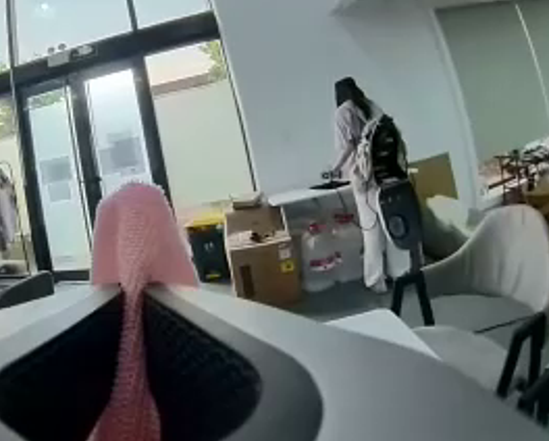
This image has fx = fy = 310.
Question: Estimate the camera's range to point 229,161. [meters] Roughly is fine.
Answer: Around 3.1 m

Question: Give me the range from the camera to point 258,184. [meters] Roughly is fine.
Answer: Around 3.0 m

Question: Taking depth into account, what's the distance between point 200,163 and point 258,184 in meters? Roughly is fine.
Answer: Around 0.6 m

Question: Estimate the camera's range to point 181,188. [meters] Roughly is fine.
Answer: Around 3.1 m

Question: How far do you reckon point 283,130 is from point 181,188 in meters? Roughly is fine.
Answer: Around 1.2 m

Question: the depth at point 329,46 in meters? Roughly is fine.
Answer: Around 2.9 m

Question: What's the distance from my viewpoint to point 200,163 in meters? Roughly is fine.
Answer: Around 3.1 m

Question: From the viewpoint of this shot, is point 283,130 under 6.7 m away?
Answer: Yes

